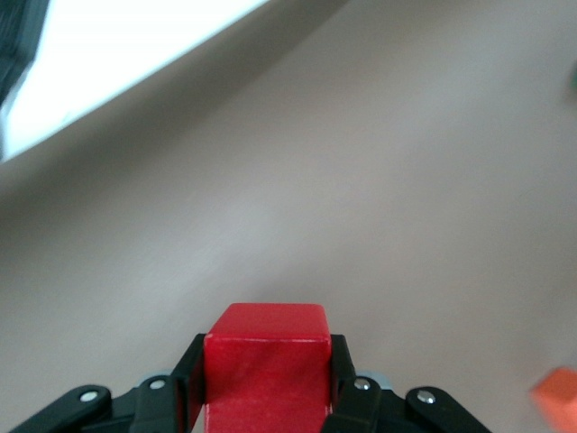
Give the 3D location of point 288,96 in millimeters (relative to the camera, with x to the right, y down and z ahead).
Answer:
(-3, -141, 395)

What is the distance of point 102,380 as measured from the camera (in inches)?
12.54

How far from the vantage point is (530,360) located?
401 millimetres

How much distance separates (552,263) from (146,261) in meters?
0.472

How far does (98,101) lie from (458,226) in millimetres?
417

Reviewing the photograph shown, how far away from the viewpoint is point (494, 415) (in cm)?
38.3

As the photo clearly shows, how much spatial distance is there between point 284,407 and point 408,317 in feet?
0.925

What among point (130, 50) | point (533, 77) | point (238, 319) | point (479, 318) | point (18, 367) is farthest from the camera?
point (533, 77)

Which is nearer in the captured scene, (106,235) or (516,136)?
(106,235)

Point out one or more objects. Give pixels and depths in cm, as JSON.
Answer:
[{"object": "red block", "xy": [265, 354], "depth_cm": 13.4}]

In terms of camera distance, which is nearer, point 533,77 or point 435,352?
point 435,352

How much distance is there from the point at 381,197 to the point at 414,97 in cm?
13.5

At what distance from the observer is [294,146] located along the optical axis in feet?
1.271

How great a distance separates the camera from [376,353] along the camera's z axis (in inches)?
14.53

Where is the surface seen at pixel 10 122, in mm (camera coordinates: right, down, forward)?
(-270, -94, 333)

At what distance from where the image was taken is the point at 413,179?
40.9 centimetres

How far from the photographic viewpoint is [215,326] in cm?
14.5

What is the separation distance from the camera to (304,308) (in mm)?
173
